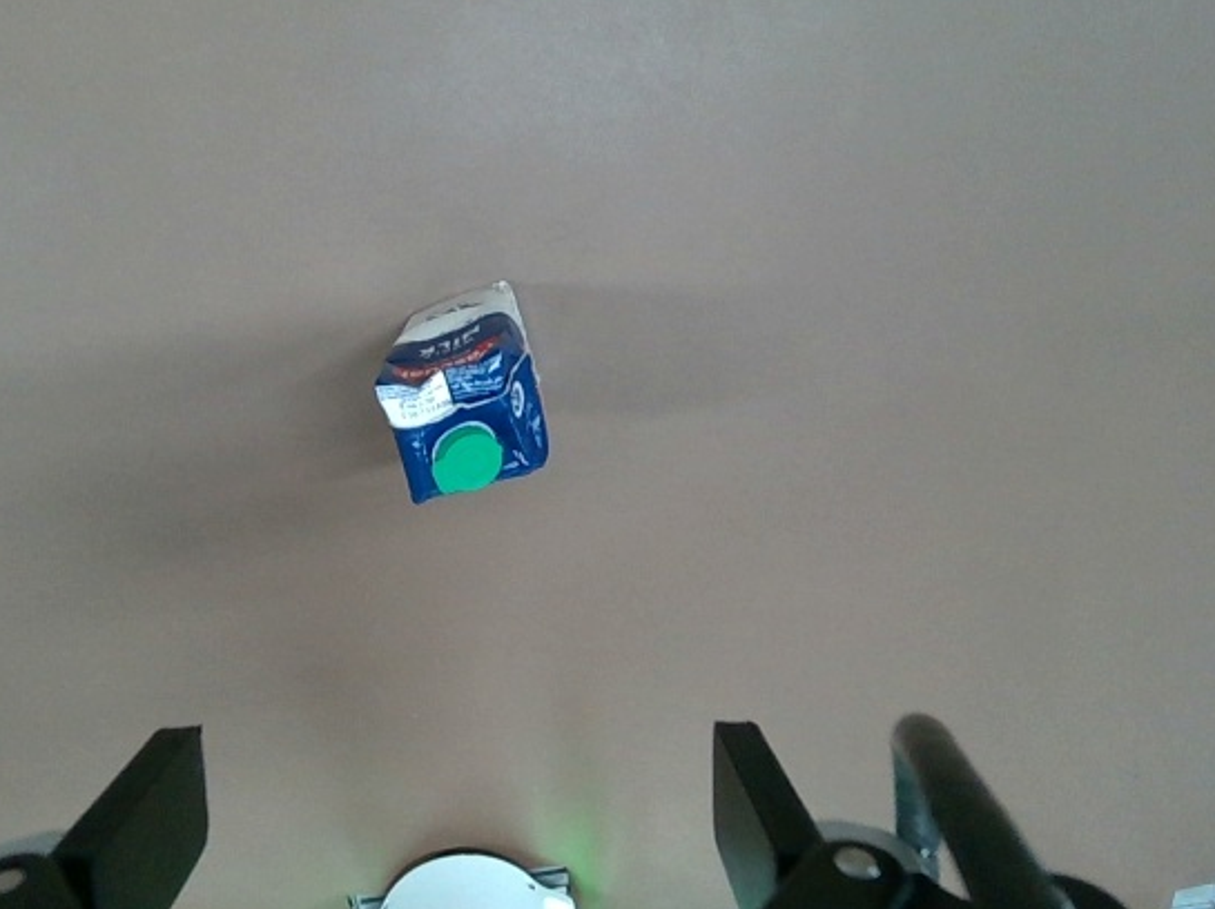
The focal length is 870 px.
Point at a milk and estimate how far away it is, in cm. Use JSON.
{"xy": [460, 422], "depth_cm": 41.1}
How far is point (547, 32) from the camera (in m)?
0.545
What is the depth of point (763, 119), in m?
0.566
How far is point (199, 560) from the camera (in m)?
0.635
